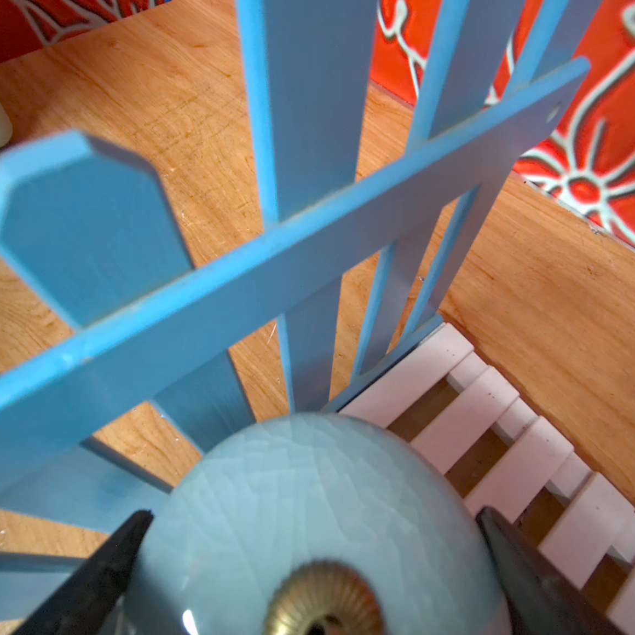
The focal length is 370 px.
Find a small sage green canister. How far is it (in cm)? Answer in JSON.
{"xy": [312, 541], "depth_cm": 7.0}
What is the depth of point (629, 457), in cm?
19.6
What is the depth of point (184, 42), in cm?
38.5
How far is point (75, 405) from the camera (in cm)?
6.3
